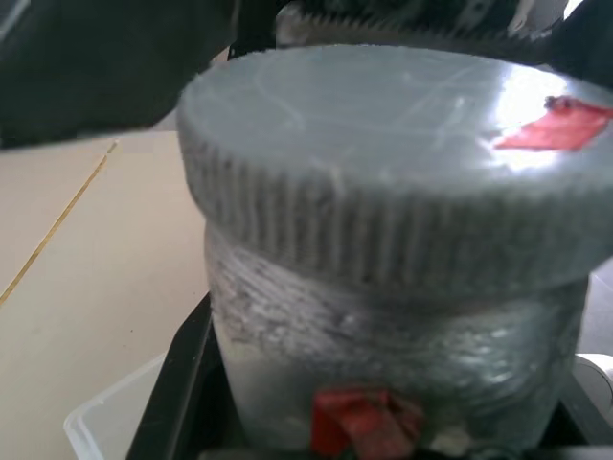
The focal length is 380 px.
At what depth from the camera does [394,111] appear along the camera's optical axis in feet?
0.191

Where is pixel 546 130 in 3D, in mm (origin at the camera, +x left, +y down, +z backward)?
(-34, -14, -53)

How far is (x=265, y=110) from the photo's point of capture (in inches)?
2.25

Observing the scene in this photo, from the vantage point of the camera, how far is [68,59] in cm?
6.2

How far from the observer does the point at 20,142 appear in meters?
0.067

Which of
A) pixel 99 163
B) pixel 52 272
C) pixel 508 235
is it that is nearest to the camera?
pixel 508 235

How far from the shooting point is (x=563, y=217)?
0.046 metres

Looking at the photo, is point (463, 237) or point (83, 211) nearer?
point (463, 237)

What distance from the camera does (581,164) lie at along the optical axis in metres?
0.048

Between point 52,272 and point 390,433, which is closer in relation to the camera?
point 390,433

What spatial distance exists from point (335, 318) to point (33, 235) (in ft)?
1.365

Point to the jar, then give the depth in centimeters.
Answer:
(403, 364), 5.5 centimeters

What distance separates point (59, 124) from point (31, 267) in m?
0.330

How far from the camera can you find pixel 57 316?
0.924 ft

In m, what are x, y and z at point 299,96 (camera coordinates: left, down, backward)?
(0.001, -0.022, -0.061)

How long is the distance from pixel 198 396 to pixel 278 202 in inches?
1.39

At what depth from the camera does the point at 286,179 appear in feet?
0.155
